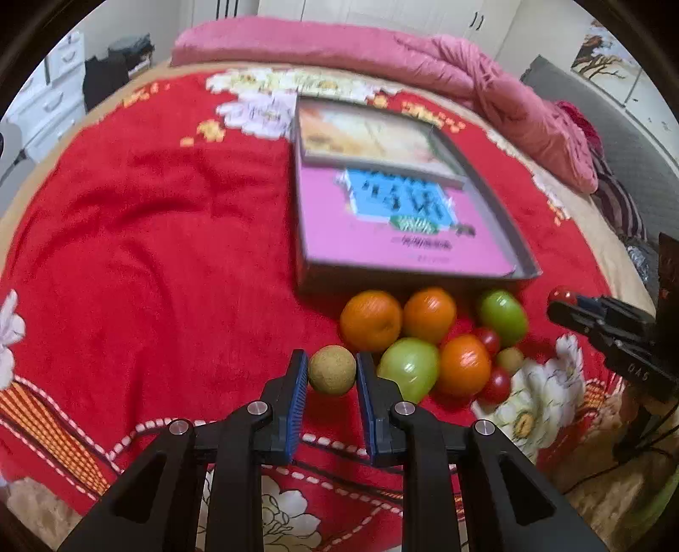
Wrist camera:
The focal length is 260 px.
Question: Estimate the distance between the camera and the pink book located at 382,238. I need it in centimetres. Tell me briefly.
Answer: 20.8 cm or so.

Question: depth check: the small tan round fruit located at 332,370 vs the red blanket located at 149,221, which is farther
Answer in a sentence.
Answer: That would be the red blanket.

Question: the depth at the spot at 236,280, in centimetres? Answer in a sentence.
Answer: The depth is 16.1 cm.

Question: depth from camera for the spot at 357,138
I need it in centimetres. Tell me briefly.
Answer: Somewhere near 27.9 cm.

Question: So how far is the pink book located at 382,238 from the red blanket located at 149,221, in centimetres? Tell me briefly.
Answer: roughly 20.3 cm

Question: camera distance: the spot at 291,400 less than the spot at 142,212? (Y/N)
Answer: Y

